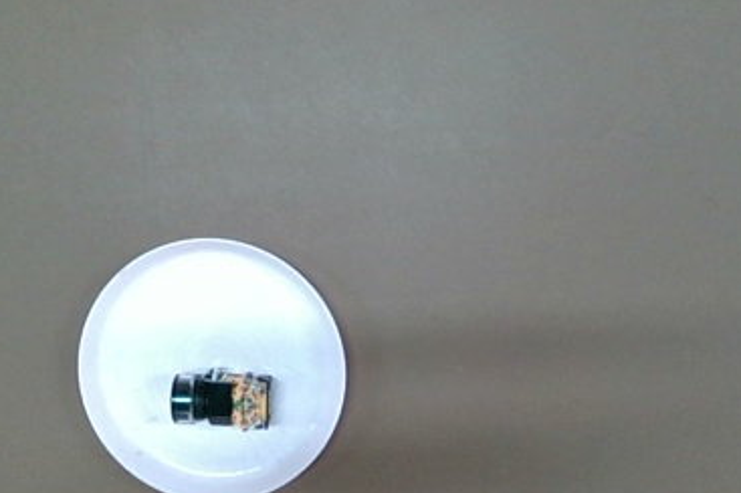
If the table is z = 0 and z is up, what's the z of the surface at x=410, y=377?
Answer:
~0 millimeters
